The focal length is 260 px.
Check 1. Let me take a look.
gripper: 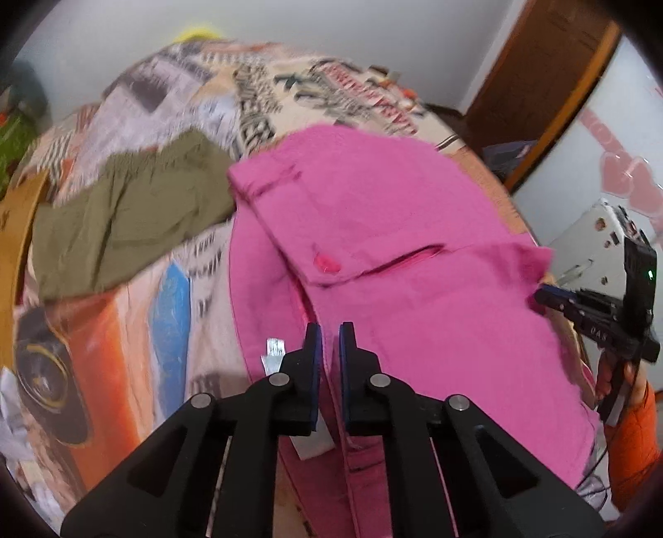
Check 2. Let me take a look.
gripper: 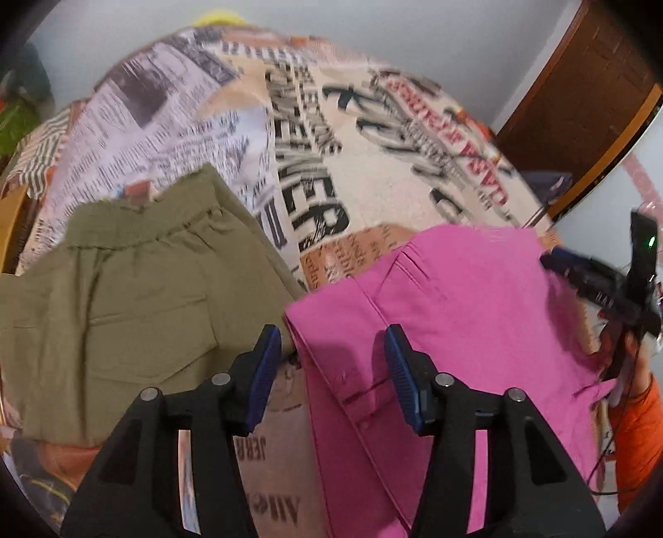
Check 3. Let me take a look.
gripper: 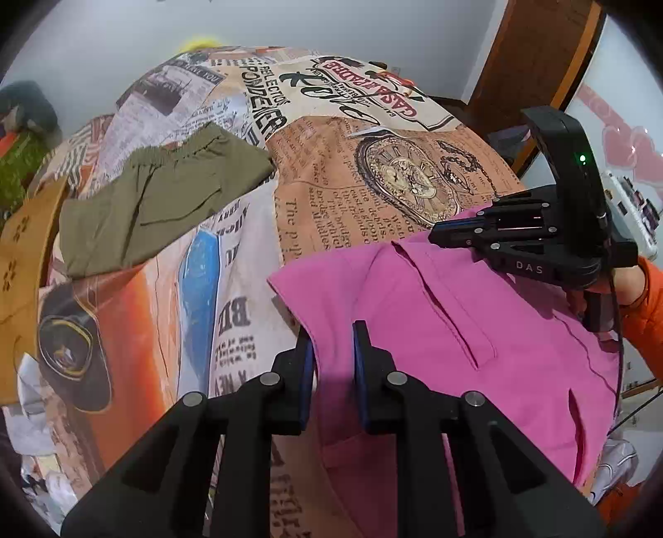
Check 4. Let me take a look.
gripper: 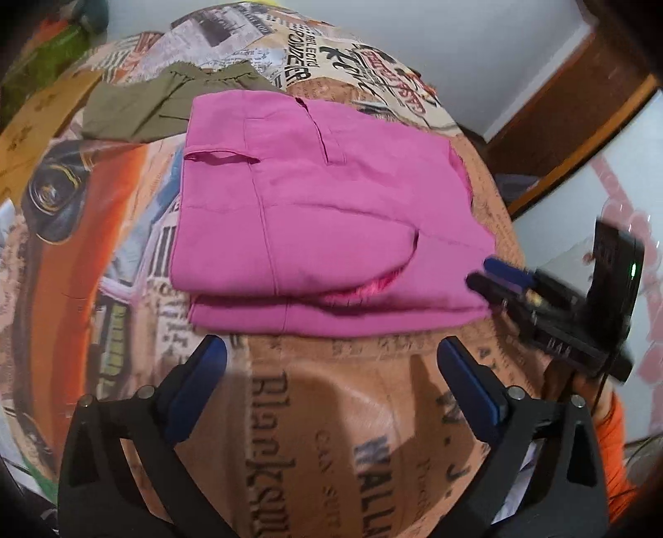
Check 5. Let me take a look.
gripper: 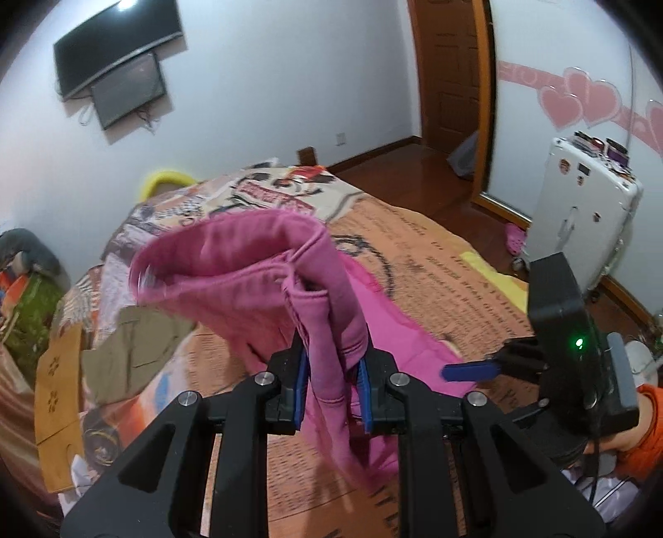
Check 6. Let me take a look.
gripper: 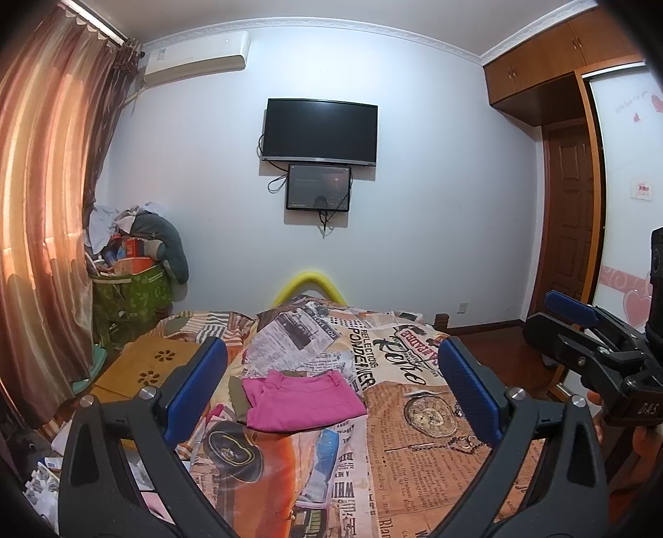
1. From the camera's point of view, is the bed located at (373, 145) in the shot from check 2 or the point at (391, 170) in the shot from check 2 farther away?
The bed located at (373, 145) in the shot from check 2
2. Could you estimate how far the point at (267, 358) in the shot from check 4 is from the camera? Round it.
4 in
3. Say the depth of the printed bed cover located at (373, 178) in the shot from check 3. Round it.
10 in
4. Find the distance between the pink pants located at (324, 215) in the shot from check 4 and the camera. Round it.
5 in
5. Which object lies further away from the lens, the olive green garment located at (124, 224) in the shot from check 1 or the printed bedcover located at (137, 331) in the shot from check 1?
The olive green garment
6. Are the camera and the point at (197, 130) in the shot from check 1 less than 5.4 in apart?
No
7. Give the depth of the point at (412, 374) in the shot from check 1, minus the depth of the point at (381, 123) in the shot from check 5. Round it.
-68 in
